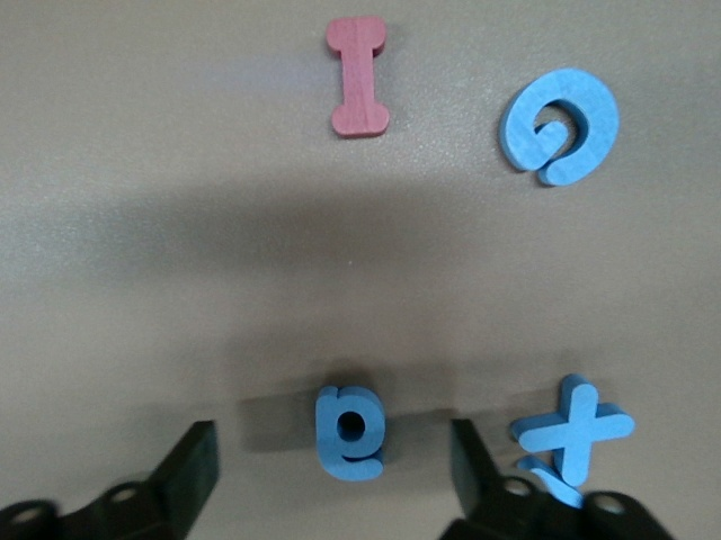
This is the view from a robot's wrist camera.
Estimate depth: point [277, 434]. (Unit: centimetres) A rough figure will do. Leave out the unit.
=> 16
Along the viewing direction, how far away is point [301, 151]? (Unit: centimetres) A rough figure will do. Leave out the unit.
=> 14
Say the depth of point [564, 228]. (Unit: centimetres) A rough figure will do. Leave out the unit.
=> 14
